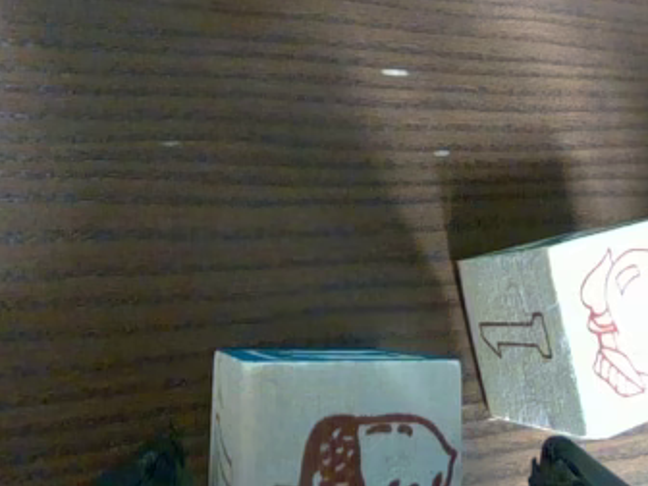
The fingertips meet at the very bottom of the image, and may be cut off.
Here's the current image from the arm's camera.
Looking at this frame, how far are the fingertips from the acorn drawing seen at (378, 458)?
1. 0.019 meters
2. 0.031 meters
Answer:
1
